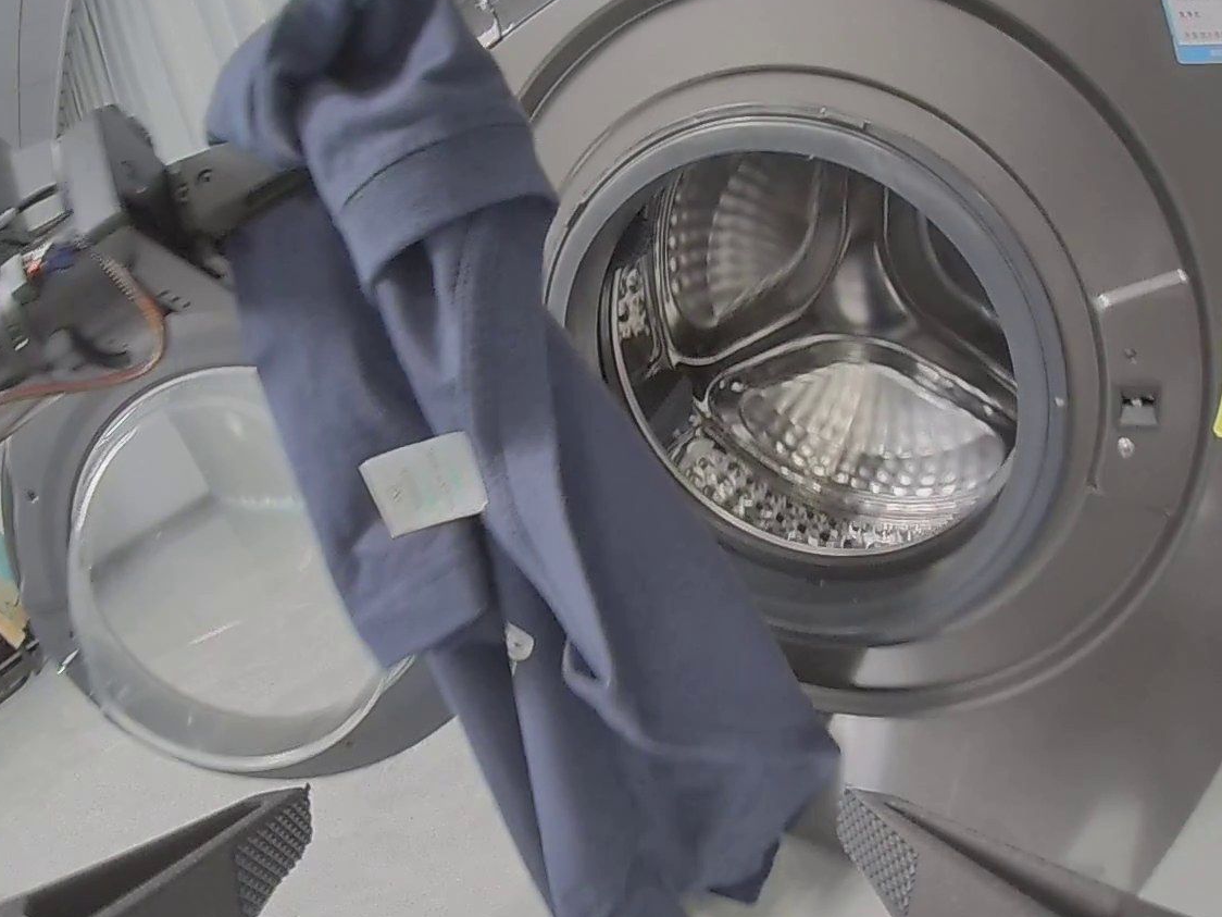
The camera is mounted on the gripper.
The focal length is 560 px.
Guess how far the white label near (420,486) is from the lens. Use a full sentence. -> The white label near (420,486) appears at a camera distance of 0.182 m.
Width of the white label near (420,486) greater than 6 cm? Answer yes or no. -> No.
